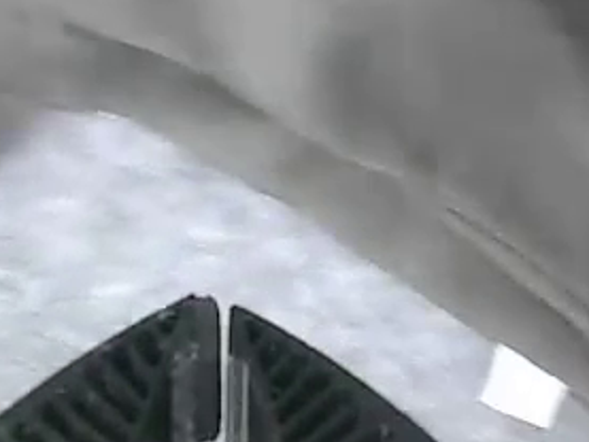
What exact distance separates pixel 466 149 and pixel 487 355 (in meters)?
0.057

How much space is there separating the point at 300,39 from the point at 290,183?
33 mm

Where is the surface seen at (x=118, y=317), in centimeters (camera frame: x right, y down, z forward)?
(-4.0, 2.2, 21.9)

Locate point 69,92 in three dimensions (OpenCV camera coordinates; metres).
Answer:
(-0.043, -0.025, 0.182)

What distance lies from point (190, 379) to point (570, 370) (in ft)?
0.400

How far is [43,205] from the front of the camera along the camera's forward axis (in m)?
0.200

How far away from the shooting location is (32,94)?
18.3cm

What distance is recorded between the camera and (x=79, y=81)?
0.591 ft

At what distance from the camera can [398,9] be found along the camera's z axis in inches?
6.53

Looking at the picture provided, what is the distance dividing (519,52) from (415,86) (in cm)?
1.9

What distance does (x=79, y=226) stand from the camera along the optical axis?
0.665 ft

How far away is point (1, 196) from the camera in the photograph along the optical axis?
0.199m

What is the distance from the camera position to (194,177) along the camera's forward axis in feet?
0.631

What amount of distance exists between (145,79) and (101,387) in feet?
0.261

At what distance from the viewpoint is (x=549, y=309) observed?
8.16 inches

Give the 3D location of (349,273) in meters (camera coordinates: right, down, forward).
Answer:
(0.012, 0.011, 0.205)

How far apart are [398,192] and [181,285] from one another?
5.4cm

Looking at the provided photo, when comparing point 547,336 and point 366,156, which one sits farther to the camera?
point 547,336

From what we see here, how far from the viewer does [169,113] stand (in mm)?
183
